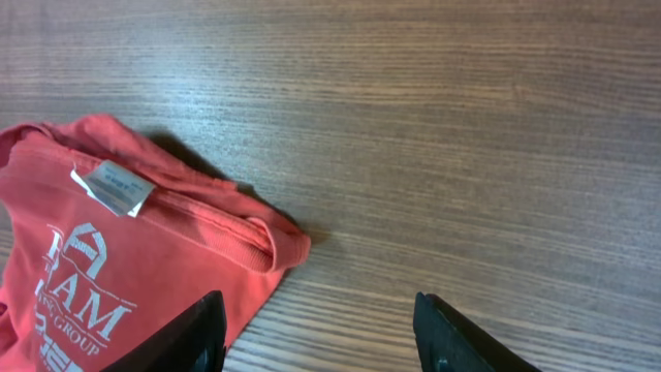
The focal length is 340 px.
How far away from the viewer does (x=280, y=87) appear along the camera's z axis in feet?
0.738

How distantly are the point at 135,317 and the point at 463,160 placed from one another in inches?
9.29

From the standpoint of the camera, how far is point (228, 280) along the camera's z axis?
0.733 feet

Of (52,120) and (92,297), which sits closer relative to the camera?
(92,297)

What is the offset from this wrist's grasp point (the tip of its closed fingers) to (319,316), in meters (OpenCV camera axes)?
(-0.005, 0.051, 0.123)

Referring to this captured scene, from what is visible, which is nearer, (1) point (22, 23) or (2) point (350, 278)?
(2) point (350, 278)

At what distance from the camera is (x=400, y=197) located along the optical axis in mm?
205

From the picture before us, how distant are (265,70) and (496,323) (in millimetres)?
213

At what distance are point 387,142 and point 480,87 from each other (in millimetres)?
62

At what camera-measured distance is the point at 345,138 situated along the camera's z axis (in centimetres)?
21.4

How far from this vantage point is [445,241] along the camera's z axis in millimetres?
199

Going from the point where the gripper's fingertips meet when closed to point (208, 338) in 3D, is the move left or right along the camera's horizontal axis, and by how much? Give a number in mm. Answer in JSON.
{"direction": "left", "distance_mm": 28}

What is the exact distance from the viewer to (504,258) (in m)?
0.191

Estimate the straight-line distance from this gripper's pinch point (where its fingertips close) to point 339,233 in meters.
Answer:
0.121

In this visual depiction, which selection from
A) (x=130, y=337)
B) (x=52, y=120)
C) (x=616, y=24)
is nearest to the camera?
(x=616, y=24)

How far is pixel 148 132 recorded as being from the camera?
0.252m

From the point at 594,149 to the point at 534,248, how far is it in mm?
62

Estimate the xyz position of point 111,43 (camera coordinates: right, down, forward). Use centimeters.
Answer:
(-17.0, -11.1, 26.1)

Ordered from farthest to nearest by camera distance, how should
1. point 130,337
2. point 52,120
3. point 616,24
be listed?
point 52,120 → point 130,337 → point 616,24

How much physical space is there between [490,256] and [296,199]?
0.400ft

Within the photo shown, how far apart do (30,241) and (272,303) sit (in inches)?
7.22

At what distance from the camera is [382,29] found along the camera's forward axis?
208mm

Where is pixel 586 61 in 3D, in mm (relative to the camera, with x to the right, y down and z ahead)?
(141, -67, 180)

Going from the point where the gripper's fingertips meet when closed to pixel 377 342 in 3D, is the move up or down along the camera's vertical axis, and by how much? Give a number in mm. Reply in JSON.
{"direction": "down", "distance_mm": 64}

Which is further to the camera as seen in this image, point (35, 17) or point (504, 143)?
point (35, 17)

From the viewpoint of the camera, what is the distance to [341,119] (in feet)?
0.704

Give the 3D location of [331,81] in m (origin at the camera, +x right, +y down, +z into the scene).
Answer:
(0.002, -0.067, 0.216)
